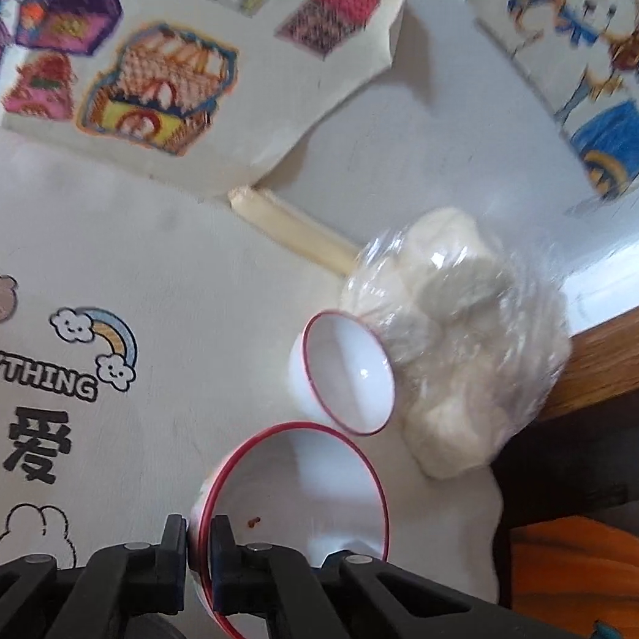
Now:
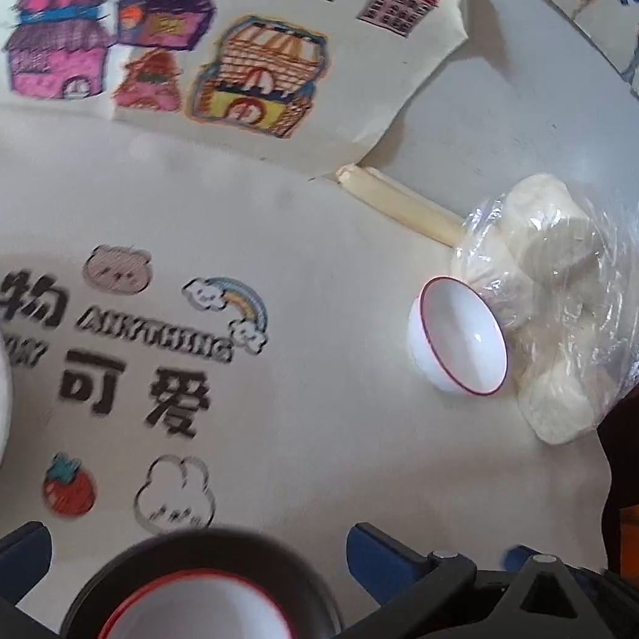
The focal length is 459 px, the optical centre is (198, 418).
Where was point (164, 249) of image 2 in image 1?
[32, 275]
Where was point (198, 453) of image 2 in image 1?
[58, 499]
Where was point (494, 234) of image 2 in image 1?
[391, 268]
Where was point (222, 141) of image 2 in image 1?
[110, 156]
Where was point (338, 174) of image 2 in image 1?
[230, 196]
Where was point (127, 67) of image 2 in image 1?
[21, 70]
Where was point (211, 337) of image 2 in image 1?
[75, 373]
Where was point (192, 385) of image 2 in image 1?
[53, 426]
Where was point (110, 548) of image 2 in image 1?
out of view
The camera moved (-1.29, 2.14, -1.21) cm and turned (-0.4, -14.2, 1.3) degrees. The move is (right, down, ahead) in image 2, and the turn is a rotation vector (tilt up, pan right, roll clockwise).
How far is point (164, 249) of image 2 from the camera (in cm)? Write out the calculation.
Match in image 1: (32, 275)
Lens distortion: too large to triangulate
Depth by eye ≈ 26.3 cm
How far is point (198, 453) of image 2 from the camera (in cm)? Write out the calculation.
Match in image 1: (58, 499)
Lens distortion: too large to triangulate
Depth by eye ≈ 23.6 cm
